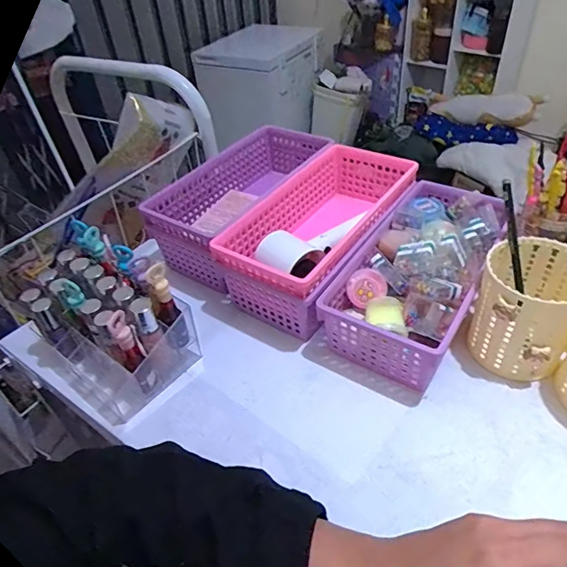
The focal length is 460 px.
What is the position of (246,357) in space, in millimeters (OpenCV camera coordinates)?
(-38, 76, 464)

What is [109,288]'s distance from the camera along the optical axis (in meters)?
0.404

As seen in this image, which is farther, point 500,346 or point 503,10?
point 503,10

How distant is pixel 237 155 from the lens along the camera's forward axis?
0.609 metres

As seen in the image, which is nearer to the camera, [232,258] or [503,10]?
[232,258]

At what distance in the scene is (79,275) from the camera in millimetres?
425

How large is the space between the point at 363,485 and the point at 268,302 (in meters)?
0.188

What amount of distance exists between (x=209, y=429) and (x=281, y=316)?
0.128 m

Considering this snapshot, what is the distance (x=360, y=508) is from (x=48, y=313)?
0.313 meters

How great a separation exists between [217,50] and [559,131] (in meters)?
1.550

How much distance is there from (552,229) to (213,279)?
34.1cm

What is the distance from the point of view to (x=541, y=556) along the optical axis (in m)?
0.234

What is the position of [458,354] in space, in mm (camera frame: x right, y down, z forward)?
(169, 68, 440)

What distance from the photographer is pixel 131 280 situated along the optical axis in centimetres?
40.2

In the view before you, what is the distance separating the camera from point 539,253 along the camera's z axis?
414mm

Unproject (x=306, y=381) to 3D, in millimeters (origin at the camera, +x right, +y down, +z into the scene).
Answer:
(22, 94, 437)

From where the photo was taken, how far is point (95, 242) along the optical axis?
16.59 inches

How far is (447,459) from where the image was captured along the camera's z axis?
36.6cm

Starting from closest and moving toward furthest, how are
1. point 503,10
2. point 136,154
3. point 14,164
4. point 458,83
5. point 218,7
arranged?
1. point 136,154
2. point 14,164
3. point 503,10
4. point 458,83
5. point 218,7

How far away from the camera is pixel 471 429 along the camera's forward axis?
15.04 inches

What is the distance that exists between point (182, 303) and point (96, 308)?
0.073 m

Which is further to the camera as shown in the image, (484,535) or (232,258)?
(232,258)

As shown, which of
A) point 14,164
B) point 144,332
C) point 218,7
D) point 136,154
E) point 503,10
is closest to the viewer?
point 144,332
